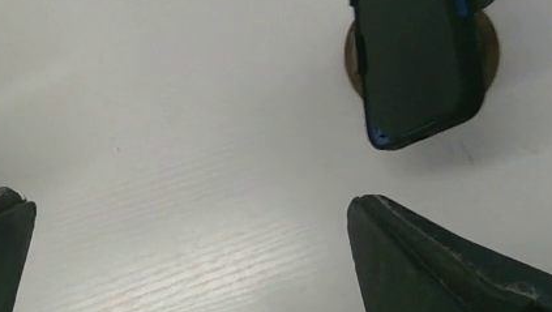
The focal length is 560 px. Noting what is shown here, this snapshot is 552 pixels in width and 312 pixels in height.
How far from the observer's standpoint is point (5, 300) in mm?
125

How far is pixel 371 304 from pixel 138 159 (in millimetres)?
274

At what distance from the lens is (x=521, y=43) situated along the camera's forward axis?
37.2cm

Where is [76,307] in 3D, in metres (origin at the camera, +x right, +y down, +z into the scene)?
(-0.134, 0.101, 0.365)

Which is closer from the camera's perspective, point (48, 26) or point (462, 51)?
point (462, 51)

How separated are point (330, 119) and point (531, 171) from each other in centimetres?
12.0

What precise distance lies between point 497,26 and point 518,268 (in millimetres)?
309

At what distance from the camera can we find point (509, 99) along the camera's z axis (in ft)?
1.196

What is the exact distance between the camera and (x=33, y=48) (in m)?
0.415

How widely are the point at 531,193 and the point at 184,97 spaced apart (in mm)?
224

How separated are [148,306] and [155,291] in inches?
0.41

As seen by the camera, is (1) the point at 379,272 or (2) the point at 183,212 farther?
(2) the point at 183,212

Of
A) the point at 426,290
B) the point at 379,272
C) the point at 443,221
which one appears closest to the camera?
the point at 426,290

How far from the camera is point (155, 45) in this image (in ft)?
1.321

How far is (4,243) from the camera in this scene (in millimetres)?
122

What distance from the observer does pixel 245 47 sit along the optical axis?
394 millimetres

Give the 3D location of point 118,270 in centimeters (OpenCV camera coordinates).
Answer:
(-10.6, 7.7, 36.8)

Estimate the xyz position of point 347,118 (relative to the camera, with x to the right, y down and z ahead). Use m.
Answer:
(0.045, -0.025, 0.374)

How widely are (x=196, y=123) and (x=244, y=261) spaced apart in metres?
0.099

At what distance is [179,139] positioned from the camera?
0.384 m

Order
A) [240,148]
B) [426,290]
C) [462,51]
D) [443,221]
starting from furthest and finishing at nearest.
1. [240,148]
2. [443,221]
3. [462,51]
4. [426,290]

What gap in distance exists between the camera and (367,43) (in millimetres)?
314
